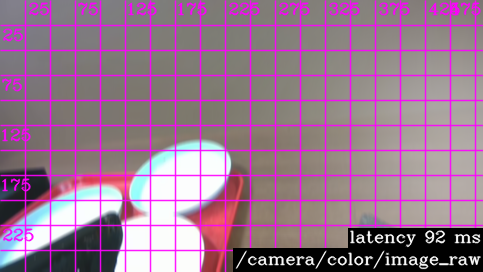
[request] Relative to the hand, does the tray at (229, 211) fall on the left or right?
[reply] left
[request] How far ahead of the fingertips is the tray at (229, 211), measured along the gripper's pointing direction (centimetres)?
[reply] 21
